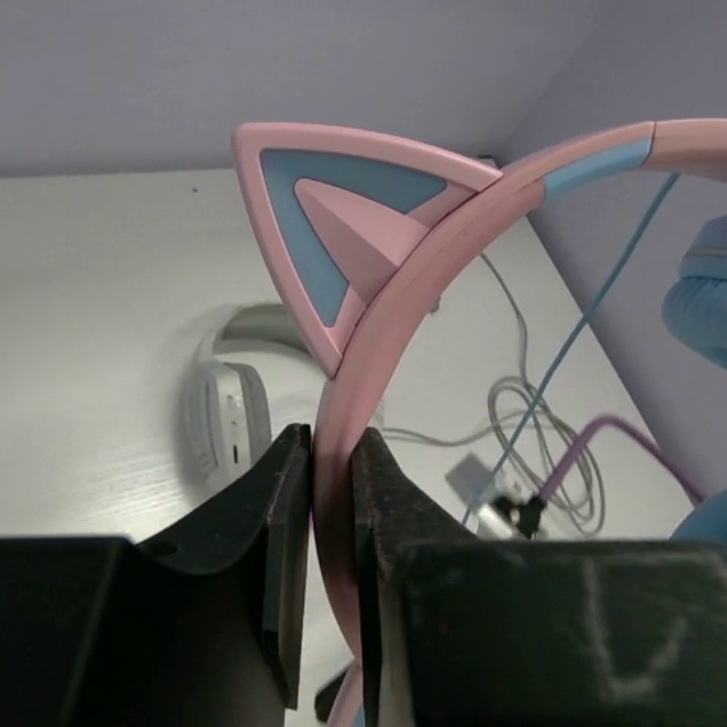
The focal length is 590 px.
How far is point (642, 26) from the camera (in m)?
0.70
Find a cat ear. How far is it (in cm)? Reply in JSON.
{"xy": [352, 211], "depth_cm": 11.5}
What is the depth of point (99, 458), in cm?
49.6
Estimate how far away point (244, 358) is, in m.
0.59
